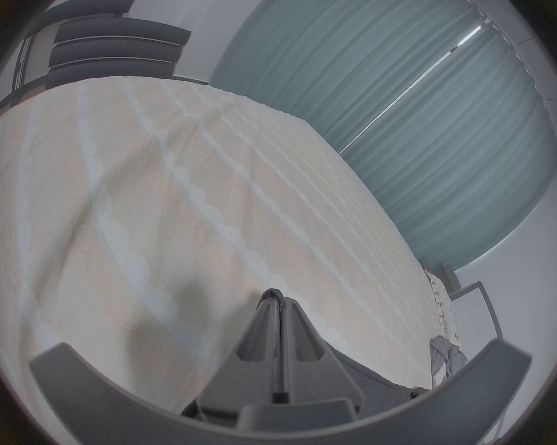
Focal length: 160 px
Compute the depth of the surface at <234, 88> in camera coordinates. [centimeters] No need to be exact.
129 cm

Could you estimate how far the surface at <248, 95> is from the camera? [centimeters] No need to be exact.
125 cm

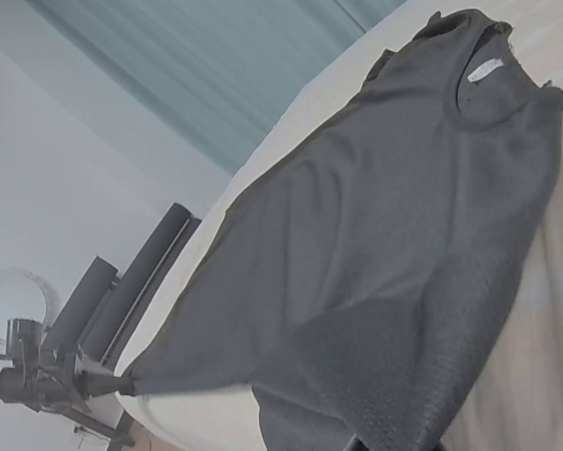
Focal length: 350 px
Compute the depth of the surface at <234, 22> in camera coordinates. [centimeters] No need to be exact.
188 cm

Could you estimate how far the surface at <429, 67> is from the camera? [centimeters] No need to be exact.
33 cm

